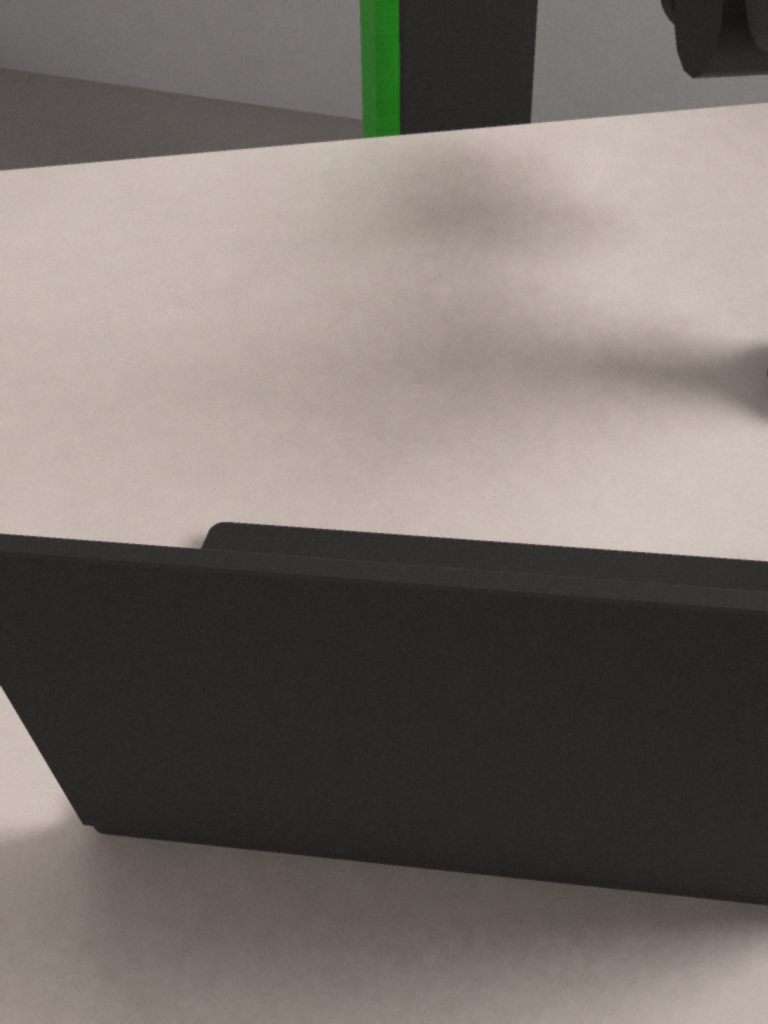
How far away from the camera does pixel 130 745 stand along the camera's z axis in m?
0.422

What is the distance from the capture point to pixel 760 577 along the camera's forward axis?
60.5 centimetres

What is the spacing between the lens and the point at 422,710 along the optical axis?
374 mm

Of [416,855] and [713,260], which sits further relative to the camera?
[713,260]

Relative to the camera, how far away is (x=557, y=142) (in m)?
1.193

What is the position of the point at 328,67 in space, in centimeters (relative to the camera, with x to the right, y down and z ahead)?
(-17.1, -137.2, 359.8)

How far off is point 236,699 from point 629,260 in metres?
0.679

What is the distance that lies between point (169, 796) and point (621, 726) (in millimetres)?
185

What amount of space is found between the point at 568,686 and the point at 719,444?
1.379 feet

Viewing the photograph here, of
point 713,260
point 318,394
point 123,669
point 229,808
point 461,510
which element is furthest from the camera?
point 713,260

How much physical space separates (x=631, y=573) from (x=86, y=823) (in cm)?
29.9

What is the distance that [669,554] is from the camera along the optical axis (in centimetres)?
62.2

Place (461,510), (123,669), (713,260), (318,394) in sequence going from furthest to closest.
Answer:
1. (713,260)
2. (318,394)
3. (461,510)
4. (123,669)

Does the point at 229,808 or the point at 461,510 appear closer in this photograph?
the point at 229,808

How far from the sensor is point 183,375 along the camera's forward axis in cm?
81.2

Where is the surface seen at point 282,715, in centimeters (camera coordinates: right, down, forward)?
(-3.4, 6.8, 38.9)

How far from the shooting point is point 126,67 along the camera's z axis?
154.94 inches

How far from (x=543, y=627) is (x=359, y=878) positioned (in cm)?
19.3

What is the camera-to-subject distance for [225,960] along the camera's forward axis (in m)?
0.444

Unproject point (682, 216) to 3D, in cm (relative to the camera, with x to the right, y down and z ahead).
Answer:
(26.4, -26.1, 103.0)

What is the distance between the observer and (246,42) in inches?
144.88
